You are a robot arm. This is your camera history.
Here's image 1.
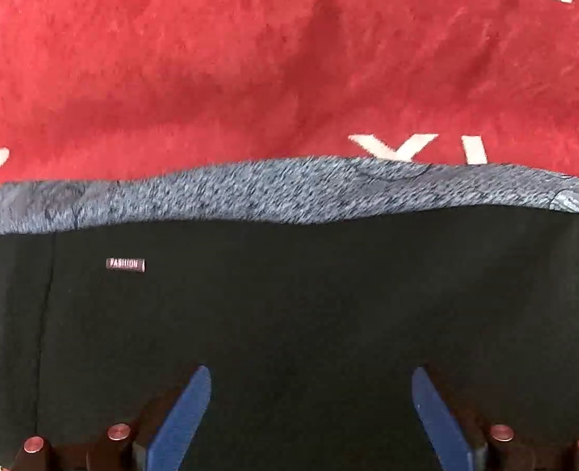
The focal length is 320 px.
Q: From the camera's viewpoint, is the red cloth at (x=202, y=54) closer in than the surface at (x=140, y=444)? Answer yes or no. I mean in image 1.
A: No.
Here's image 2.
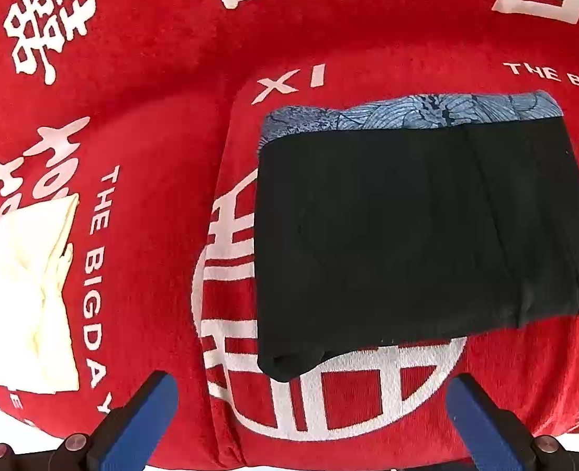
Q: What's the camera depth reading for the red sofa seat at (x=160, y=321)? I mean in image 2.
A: Approx. 12.9 in.
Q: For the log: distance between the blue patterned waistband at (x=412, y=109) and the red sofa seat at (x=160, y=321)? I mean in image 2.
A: Approx. 13.0 in.
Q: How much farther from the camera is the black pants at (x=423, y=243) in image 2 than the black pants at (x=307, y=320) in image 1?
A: 2.0 in.
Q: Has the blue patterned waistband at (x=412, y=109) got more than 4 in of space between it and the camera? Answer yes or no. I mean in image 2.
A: Yes.
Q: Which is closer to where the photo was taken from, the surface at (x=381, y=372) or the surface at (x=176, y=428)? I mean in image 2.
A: The surface at (x=381, y=372).
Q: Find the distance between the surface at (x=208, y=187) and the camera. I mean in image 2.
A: Approx. 15.5 in.
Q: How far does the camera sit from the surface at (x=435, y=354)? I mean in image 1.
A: Approx. 5.8 in.
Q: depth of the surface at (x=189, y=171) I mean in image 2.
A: Approx. 15.9 in.
